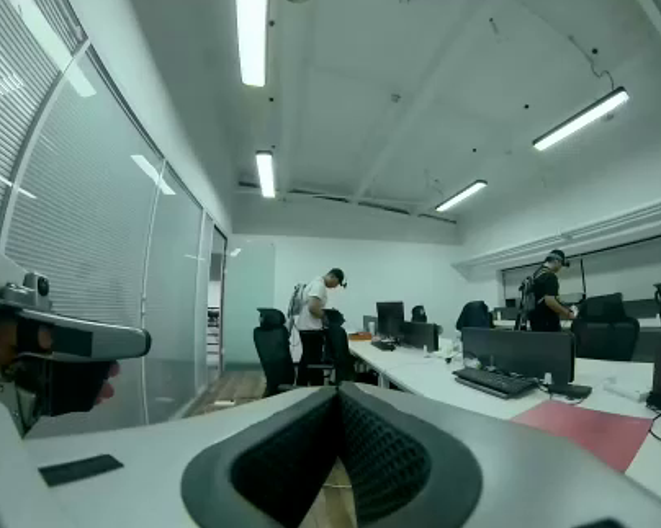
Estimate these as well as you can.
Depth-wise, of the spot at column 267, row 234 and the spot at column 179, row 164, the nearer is the spot at column 179, row 164.
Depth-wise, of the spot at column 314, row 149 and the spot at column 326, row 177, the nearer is the spot at column 314, row 149.
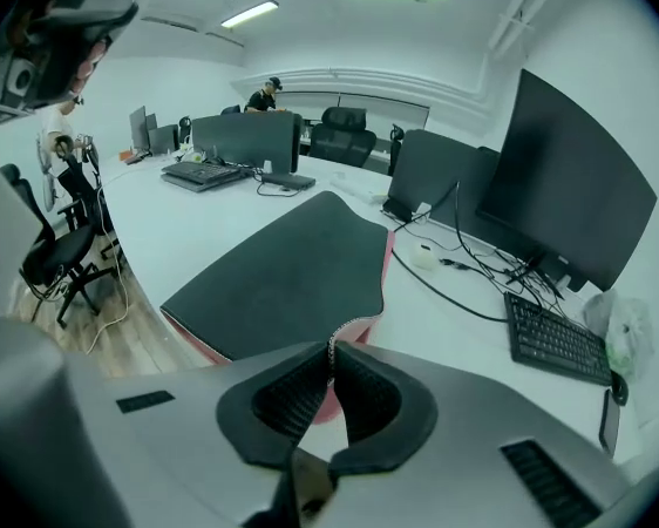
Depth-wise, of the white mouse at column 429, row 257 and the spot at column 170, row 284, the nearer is the spot at column 170, row 284.
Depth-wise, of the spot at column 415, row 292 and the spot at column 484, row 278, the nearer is the spot at column 415, row 292.
